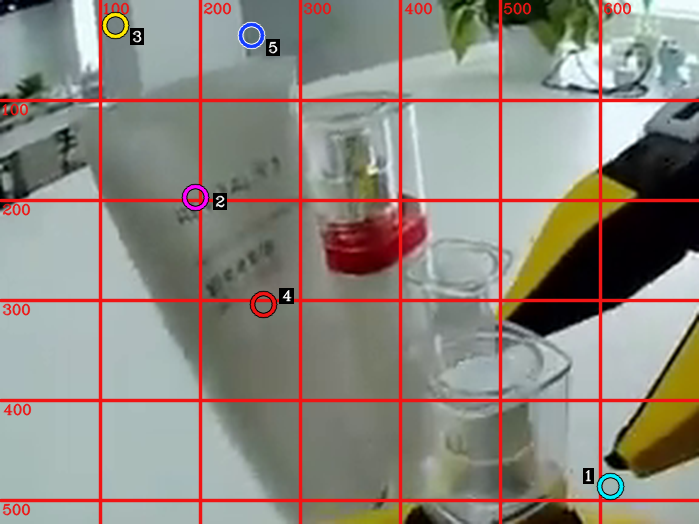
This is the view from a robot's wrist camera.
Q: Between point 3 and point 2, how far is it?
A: 297.7 centimetres
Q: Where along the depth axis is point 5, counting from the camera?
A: 344.9 centimetres
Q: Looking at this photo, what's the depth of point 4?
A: 12.6 centimetres
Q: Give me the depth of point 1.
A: 19.2 centimetres
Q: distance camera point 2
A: 11.1 centimetres
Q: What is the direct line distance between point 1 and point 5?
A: 379.3 centimetres
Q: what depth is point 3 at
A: 244.3 centimetres
